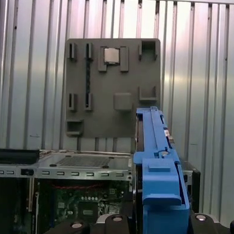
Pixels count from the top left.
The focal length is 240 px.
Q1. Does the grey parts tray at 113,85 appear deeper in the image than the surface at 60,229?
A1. yes

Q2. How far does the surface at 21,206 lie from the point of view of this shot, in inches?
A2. 20.7

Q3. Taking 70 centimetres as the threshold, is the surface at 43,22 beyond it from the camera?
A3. no

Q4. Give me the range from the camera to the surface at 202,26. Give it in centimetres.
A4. 51.8

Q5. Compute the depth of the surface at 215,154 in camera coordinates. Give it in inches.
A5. 20.2

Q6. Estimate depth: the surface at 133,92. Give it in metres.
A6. 0.520

